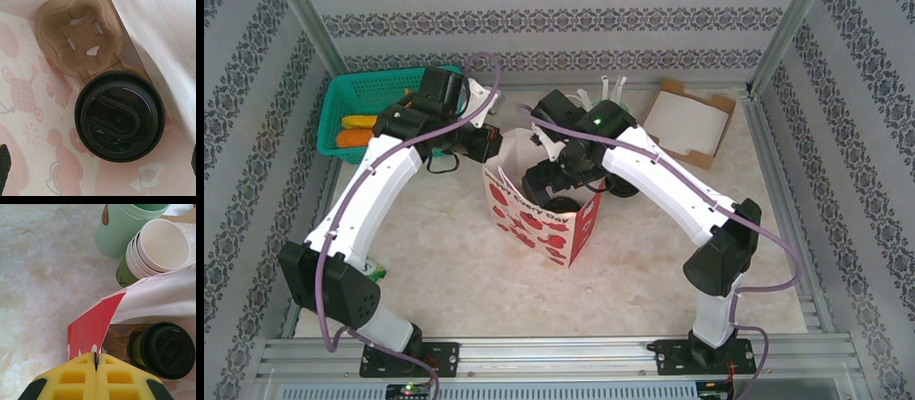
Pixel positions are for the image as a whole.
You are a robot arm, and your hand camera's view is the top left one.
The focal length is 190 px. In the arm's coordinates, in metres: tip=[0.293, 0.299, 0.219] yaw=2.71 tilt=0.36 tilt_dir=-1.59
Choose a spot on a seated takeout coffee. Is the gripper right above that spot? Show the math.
Seated takeout coffee: pixel (119, 115)
Where the gripper would land: (114, 110)
Offset right in the picture ≈ 0.005 m
Offset up in the picture ≈ -0.004 m
Picture right, in the arm's axes = (cos(yaw), sin(yaw)) = (cos(2.71), sin(2.71)) = (-0.908, 0.418)
Picture up, in the arm's axes = (-sin(yaw), cos(yaw)) = (-0.418, -0.908)
Move = offset right * picture right + offset up * picture up = 0.005 * (-0.908, 0.418) + (-0.004) * (-0.418, -0.908) = (-0.003, 0.006) m
Goal = tip + move = (0.293, 0.299) + (-0.003, 0.006) = (0.290, 0.305) m
Distance to move = sqrt((-0.003)^2 + 0.006^2) = 0.007 m
Lined up (within 0.02 m)? 0.007 < 0.02, so yes
